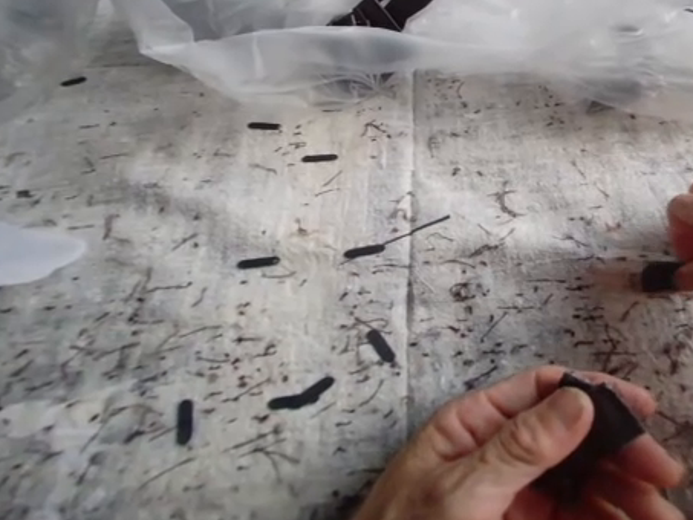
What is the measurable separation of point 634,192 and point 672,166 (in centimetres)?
3.3

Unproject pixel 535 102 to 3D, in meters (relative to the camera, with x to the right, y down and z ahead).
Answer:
(0.113, -0.126, 0.270)

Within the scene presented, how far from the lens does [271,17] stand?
0.283m

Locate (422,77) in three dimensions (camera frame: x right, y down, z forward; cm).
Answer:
(4.3, -16.1, 30.5)

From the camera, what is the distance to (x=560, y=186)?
24.9 centimetres

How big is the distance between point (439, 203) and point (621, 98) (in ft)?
0.453

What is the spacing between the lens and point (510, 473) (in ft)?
0.586

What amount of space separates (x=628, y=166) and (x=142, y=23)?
0.909 feet

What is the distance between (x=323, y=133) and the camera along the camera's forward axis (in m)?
0.301

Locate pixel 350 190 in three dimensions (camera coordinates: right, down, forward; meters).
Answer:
(0.000, -0.050, 0.281)

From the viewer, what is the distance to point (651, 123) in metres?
0.241

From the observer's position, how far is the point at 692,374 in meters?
0.215

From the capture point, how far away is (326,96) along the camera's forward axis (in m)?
0.292

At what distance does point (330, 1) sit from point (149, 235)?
0.674 feet

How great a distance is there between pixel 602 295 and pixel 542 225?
0.179ft

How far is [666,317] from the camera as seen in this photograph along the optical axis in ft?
0.729

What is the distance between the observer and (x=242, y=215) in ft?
0.950
